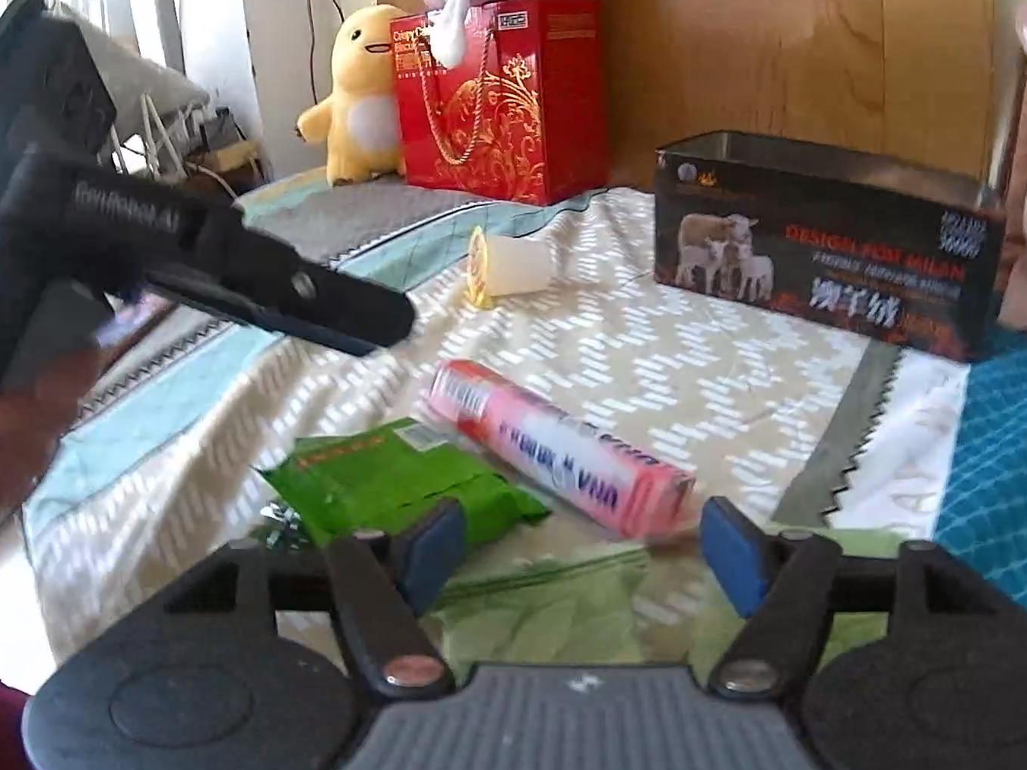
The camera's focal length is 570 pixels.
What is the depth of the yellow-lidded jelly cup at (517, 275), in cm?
35.4
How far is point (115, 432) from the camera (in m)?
0.25
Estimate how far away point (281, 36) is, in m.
0.68
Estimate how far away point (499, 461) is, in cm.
21.9
